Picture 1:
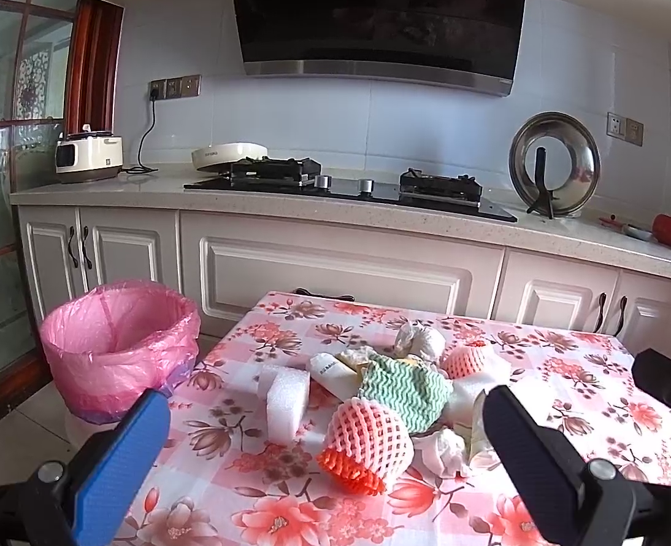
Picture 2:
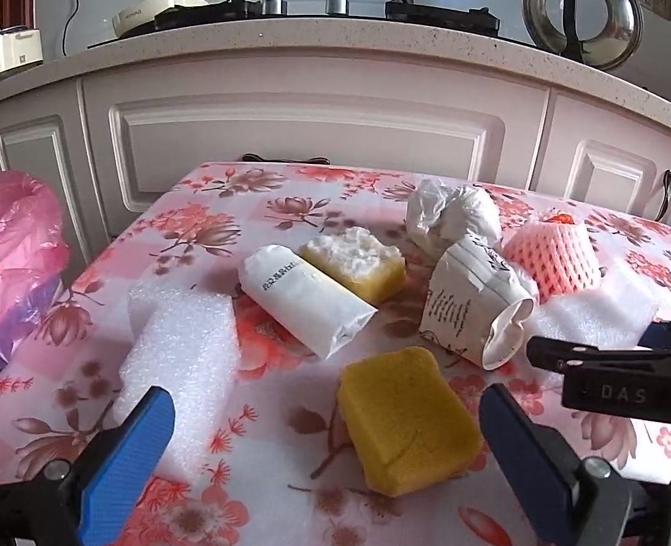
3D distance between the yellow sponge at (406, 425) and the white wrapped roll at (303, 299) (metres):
0.105
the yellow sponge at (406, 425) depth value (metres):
0.150
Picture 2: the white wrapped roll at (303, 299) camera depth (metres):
0.229
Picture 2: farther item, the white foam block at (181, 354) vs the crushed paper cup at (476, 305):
crushed paper cup
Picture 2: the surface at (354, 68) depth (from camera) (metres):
0.444
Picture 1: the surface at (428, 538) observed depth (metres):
0.275
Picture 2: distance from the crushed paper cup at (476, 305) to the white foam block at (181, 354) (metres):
0.154
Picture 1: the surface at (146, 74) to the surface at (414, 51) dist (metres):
1.114
